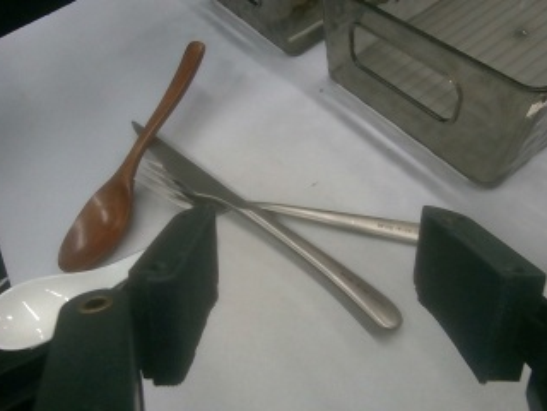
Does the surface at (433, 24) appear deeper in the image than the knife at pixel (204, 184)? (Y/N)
Y
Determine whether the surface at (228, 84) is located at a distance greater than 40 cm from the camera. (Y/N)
N
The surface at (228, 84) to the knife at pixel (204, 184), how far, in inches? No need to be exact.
Roughly 4 in.
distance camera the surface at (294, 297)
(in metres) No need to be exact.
0.20 m or so.
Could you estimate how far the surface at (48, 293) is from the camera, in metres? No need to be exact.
I'd say 0.22 m.
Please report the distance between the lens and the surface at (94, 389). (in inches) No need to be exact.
Close to 2 in.
